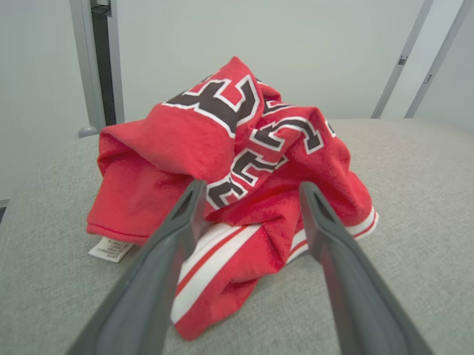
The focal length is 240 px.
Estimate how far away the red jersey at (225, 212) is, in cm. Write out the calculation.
Actual size ≈ 11.7 cm
Edges: (159, 103), (263, 275)
Size in pixels = √((263 - 159)² + (275 - 103)²) = 201 px
Depth = focal length × actual size / size in pixels = 240 × 11.7 / 201 = 14.0 cm
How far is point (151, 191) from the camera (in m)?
0.145
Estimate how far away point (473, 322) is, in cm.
16.0
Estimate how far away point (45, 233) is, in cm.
18.8
